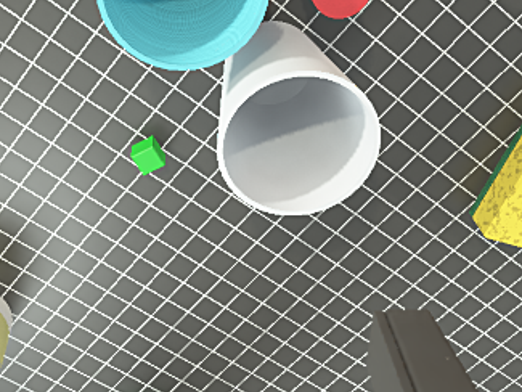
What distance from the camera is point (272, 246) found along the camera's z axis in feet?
1.84

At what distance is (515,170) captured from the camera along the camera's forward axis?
0.52 m

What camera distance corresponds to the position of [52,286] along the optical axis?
556 mm

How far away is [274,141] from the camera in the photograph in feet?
1.50

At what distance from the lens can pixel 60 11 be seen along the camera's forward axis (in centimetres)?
44.5

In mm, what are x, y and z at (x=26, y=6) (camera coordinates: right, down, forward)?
(-146, -117, 441)

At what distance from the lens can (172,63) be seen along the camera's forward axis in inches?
14.64

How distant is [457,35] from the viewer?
488 mm

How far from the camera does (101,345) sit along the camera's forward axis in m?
0.59

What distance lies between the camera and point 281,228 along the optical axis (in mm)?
552
